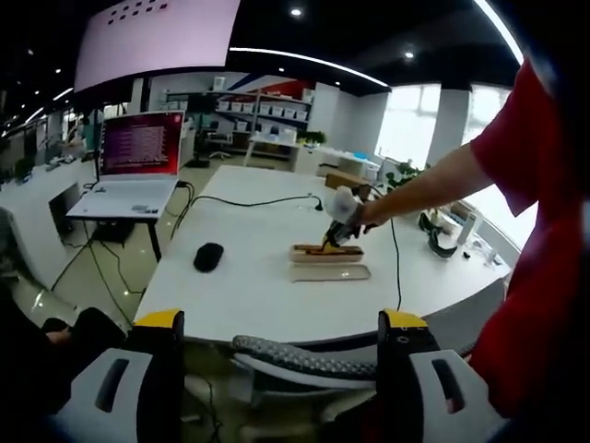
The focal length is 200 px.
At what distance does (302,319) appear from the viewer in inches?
14.63

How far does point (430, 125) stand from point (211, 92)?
19.395 ft

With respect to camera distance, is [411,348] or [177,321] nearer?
[411,348]

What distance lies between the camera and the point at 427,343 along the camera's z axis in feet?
0.20

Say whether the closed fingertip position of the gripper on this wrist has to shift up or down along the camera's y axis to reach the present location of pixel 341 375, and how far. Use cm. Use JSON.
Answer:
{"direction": "down", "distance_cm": 2.9}

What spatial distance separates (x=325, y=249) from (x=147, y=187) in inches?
23.37

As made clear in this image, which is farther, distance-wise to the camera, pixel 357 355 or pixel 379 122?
pixel 379 122

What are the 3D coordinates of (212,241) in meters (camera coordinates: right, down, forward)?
(-0.221, 0.052, 0.540)

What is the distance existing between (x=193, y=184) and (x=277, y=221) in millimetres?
2730

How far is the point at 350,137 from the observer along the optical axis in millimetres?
5561

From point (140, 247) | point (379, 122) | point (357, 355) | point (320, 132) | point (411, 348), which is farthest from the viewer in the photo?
point (379, 122)

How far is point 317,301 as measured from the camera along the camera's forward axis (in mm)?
423

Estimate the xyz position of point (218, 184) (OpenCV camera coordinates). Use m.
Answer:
(-0.354, -0.201, 0.941)

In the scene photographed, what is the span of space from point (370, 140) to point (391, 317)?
212.24 inches

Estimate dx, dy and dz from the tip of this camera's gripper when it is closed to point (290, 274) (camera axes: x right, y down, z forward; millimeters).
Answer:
(9, 80, 363)

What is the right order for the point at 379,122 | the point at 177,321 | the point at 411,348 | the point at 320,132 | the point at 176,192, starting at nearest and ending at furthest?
the point at 411,348 → the point at 177,321 → the point at 176,192 → the point at 320,132 → the point at 379,122

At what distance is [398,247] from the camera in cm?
70.8

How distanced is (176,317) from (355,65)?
5233 millimetres

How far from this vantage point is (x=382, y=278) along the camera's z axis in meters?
0.53

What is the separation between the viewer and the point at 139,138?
48.6 cm

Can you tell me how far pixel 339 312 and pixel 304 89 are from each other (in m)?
6.31

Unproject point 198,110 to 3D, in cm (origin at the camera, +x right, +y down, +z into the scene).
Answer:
(-189.0, -238.8, 330.7)

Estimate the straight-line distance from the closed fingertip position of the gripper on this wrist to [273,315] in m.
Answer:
0.28

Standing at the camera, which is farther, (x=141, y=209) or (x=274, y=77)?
(x=274, y=77)

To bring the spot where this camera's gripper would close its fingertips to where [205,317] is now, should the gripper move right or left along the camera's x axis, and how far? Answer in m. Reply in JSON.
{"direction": "left", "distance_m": 0.161}

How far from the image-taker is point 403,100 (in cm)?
307.8

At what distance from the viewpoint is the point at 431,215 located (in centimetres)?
99.0
